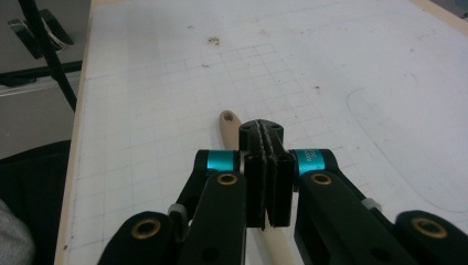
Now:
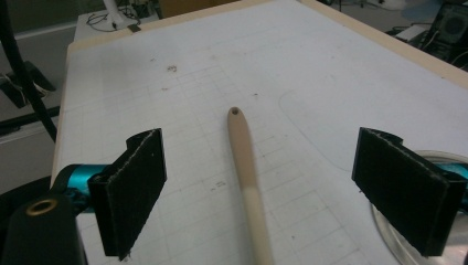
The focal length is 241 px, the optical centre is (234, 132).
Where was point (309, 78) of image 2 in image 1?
[383, 75]
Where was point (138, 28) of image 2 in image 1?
out of view
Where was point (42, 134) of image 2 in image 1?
[56, 89]
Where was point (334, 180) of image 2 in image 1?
hidden
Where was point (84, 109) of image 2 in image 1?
[109, 80]
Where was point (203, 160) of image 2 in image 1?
hidden
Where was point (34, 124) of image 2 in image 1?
[50, 78]
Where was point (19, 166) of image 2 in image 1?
[34, 119]
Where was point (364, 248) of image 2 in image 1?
out of view
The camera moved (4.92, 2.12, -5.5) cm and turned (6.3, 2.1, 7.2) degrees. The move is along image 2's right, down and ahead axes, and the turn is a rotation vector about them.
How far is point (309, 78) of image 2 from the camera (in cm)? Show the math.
Match in image 1: (383, 75)
Lens distortion: small
Corrected for the turn = (383, 75) rotated by (-6.3, -2.1, -7.2) degrees = (362, 86)
Parallax in x = 362 - 309 = 53 px
Pixels from centre = 362 - 234 = 128 px
Depth = (focal length * move right - pixels from centre * move ahead) / parallax = (241 * 4.92 - 128 * (-5.5)) / 53 = (1185.72 - (-704)) / 53 = 1889.72 / 53 = 35.7 cm
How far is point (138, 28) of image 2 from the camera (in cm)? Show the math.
Match in image 1: out of view, so can't triangulate
Depth by eye: about 53.6 cm
